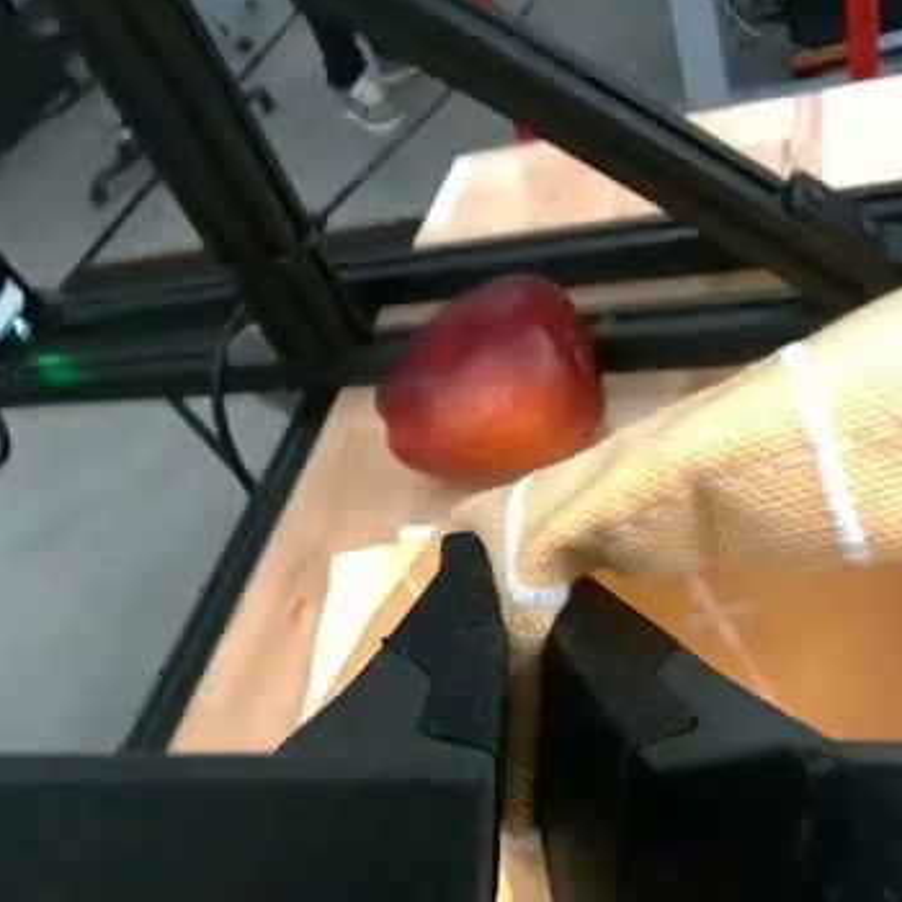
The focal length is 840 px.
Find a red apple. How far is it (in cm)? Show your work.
Position in the image: (493, 374)
Opposite edges: (384, 430), (591, 343)
Span in the image = sqrt((591 - 384)**2 + (430 - 343)**2) = 225 px
Physical span ~ 7.6 cm
Depth = focal length * physical span / span in the image = 840 * 7.6 / 225 = 28.4 cm
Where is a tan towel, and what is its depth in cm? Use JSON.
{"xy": [534, 521], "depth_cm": 9.7}
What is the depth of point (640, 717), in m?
0.06
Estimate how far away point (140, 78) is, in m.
0.28
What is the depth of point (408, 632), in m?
0.08
